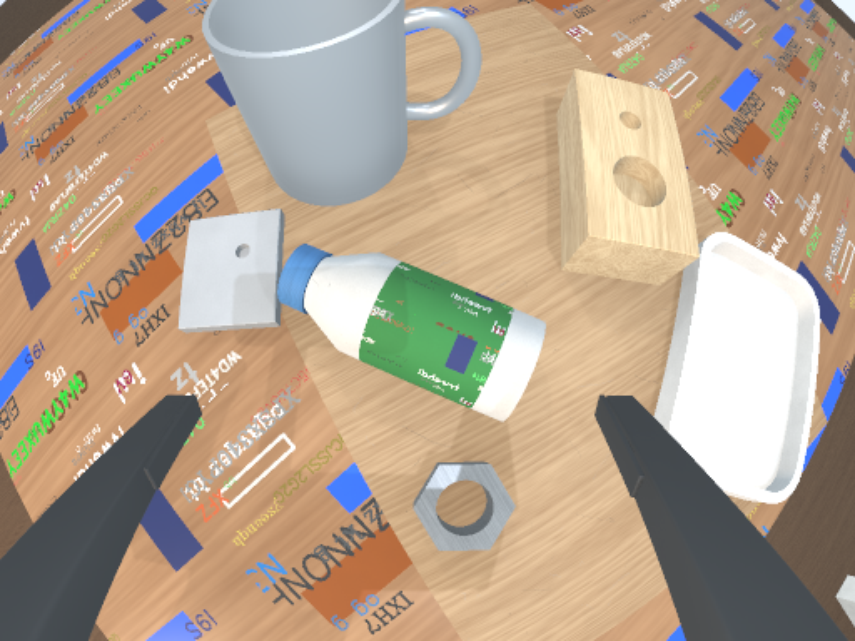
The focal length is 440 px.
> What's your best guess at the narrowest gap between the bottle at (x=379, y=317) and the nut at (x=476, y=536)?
~0.019m
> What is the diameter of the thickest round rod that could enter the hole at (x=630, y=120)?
~0.013m
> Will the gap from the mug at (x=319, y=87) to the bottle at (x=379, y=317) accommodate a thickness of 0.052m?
no
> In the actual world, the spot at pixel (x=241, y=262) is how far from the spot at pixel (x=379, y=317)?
~0.095m
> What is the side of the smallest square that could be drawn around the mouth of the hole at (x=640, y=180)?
~0.031m
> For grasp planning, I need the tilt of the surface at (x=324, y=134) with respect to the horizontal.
~90°
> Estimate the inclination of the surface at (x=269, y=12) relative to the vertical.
~0°
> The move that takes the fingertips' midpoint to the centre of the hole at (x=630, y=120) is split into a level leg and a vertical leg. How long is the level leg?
~0.194m
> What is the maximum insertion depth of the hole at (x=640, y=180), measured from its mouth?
~0.018m
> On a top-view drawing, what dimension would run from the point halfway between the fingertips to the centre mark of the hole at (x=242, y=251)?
~0.121m
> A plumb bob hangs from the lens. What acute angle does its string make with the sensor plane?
~75°
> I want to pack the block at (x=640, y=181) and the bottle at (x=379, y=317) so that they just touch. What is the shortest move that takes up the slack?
~0.041m
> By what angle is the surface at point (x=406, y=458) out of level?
~0°
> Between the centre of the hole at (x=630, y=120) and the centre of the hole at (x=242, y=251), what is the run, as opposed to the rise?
~0.217m
